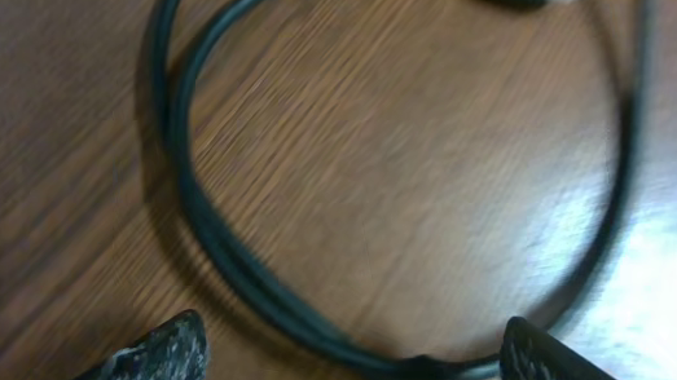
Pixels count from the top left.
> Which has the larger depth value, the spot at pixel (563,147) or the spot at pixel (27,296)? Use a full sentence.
Between the spot at pixel (27,296) and the spot at pixel (563,147), the one that lies farther from the camera is the spot at pixel (563,147).
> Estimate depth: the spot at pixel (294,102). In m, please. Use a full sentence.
The spot at pixel (294,102) lies at roughly 0.141m from the camera.
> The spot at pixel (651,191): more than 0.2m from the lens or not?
no
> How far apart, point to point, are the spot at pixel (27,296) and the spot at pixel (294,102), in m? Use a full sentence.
The direct distance between the spot at pixel (27,296) and the spot at pixel (294,102) works out to 0.095m.
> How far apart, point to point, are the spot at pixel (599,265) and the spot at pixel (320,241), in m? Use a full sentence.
Taking depth into account, the spot at pixel (599,265) and the spot at pixel (320,241) are 0.090m apart.
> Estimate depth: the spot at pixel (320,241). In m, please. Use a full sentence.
From where the picture was taken, the spot at pixel (320,241) is about 0.128m away.
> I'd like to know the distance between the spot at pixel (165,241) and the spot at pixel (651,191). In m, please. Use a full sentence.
The spot at pixel (651,191) lies at a distance from the spot at pixel (165,241) of about 0.160m.
